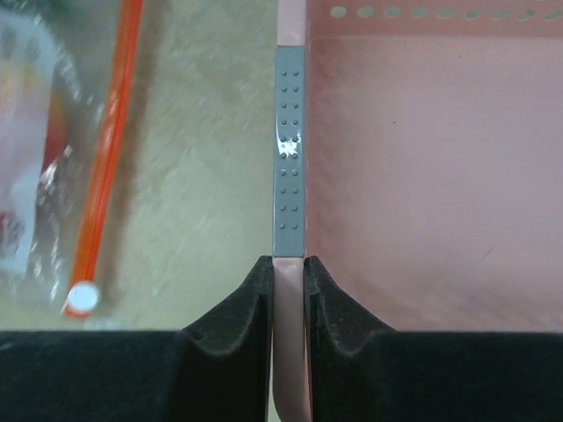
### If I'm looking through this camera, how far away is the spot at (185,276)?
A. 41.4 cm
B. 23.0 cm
B

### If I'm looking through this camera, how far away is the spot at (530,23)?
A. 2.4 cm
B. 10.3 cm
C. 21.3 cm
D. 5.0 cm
C

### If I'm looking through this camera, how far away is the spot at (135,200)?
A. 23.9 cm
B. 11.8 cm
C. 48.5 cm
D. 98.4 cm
A

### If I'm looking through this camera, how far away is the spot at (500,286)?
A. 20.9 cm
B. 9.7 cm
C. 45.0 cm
A

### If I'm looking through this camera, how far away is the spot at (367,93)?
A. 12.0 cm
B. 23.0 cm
B

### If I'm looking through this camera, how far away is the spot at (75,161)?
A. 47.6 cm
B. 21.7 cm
B

